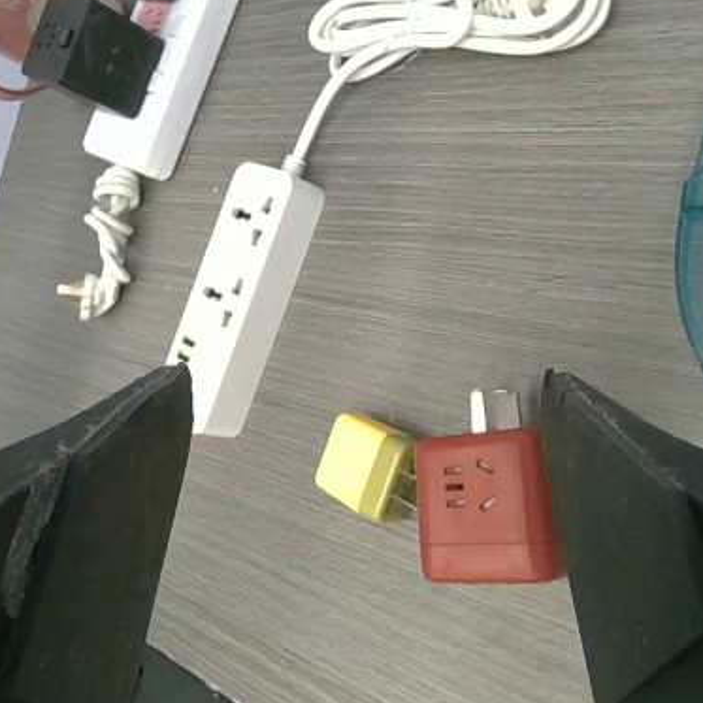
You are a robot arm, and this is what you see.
The red adapter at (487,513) would vanish from the frame earliest under a pan in which direction, right or left?

left

Reading the objects left to right like words in a sentence, does the white power strip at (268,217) come before or after the red adapter?

before

Would a line sliding down from the top of the photo reach the white power strip before the red adapter?

yes

If someone said the camera shows the white power strip on the gripper's left, would you agree or disagree?

agree

